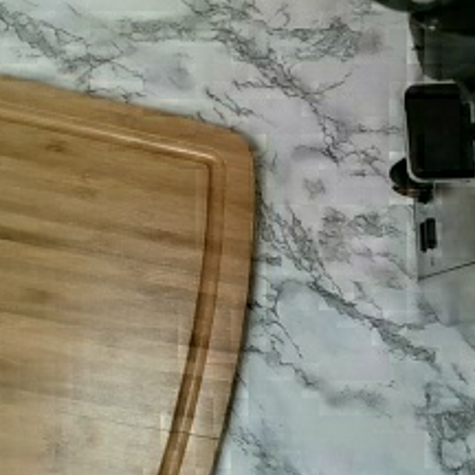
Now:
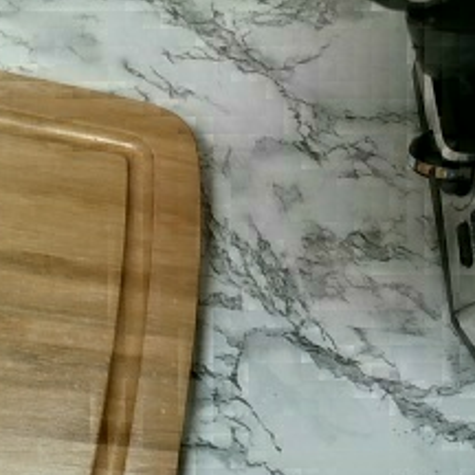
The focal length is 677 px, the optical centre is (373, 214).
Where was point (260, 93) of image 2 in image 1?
[299, 112]
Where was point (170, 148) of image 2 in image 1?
[236, 159]
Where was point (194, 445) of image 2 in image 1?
[247, 349]
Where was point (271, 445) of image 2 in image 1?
[296, 353]
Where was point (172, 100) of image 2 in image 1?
[238, 117]
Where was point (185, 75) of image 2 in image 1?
[248, 99]
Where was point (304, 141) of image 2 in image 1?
[328, 148]
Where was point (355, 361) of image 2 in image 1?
[353, 304]
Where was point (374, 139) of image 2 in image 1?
[378, 147]
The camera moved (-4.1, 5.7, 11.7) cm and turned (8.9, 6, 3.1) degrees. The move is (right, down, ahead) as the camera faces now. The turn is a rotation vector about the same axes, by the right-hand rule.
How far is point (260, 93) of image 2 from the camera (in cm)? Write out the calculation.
Same point in image 1: (299, 112)
Lens distortion: small
With the camera's turn undone = (299, 112) rotated by (-8.9, -6, -3.1) degrees = (225, 223)
Shift in y = 223 - 93 = 130 px
Pixels from centre = 223 - 214 = 9 px
Depth = (focal length * move down - pixels from centre * move ahead) / shift = (677 * 5.7 - 9 * 11.7) / 130 = (3858.9 - 105.3) / 130 = 3753.6 / 130 = 28.9 cm
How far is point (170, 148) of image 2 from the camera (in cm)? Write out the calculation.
Same point in image 1: (236, 159)
Lens distortion: small
With the camera's turn undone = (236, 159) rotated by (-8.9, -6, -3.1) degrees = (160, 274)
Shift in y = 274 - 148 = 126 px
Pixels from centre = 274 - 214 = 60 px
Depth = (focal length * move down - pixels from centre * move ahead) / shift = (677 * 5.7 - 60 * 11.7) / 126 = (3858.9 - 702) / 126 = 3156.9 / 126 = 25.1 cm
